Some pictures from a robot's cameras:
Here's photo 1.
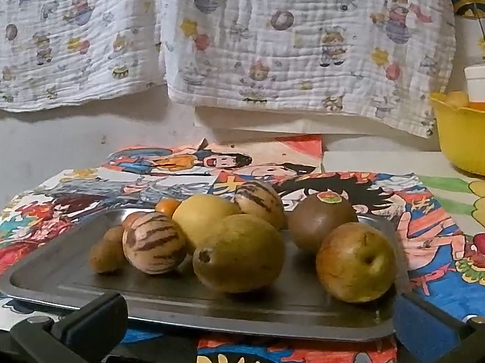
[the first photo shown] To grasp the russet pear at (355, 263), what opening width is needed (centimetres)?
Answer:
5.1 centimetres
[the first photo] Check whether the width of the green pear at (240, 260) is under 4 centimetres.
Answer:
No.
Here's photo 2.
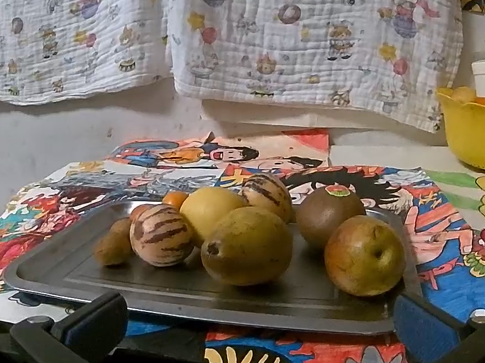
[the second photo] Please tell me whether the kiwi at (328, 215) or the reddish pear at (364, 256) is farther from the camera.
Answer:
The kiwi is further away.
